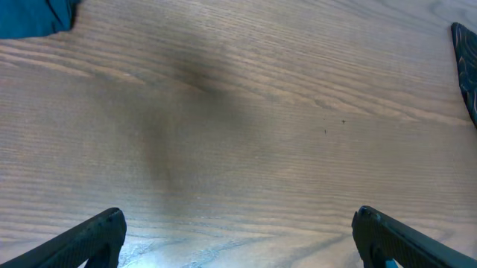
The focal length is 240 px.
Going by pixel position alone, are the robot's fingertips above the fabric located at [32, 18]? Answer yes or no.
no
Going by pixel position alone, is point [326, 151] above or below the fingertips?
above
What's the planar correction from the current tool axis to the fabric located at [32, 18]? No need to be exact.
23 cm left / 7 cm up
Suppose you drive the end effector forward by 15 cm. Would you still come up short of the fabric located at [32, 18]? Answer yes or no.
yes
